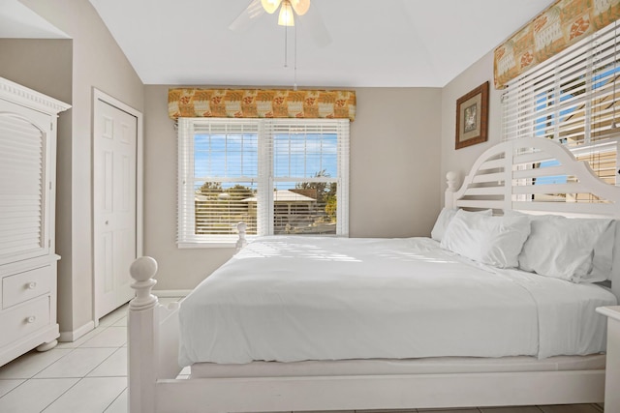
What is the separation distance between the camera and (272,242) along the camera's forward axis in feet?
8.58

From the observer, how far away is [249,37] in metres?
3.04

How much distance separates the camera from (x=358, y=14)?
284 cm

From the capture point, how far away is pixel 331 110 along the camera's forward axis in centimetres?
344

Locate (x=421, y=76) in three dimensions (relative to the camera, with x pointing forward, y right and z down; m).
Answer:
(3.39, 1.19, -1.38)

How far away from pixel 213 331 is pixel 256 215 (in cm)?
237

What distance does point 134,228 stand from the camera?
339 cm

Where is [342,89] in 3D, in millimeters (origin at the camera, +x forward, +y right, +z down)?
(3533, 359, -1297)

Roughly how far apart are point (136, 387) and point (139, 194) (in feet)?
8.47

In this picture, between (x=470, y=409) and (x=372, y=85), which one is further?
(x=372, y=85)

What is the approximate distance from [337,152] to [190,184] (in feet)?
5.53

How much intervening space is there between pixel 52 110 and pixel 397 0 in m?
2.84

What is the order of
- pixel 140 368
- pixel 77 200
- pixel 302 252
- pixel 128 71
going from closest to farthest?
pixel 140 368 → pixel 302 252 → pixel 77 200 → pixel 128 71

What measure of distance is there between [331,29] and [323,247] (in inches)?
80.0

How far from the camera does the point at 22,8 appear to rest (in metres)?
2.09

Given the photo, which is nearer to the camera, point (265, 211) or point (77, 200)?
point (77, 200)

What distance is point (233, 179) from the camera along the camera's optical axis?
3.58 m

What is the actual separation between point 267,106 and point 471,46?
199 cm

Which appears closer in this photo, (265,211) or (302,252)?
(302,252)

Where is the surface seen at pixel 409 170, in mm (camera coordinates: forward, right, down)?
(3584, 1114, -402)

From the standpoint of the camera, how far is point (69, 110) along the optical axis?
8.06 feet

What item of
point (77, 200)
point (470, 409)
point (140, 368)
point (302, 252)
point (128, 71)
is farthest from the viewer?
point (128, 71)

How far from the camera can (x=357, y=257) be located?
2.03 meters
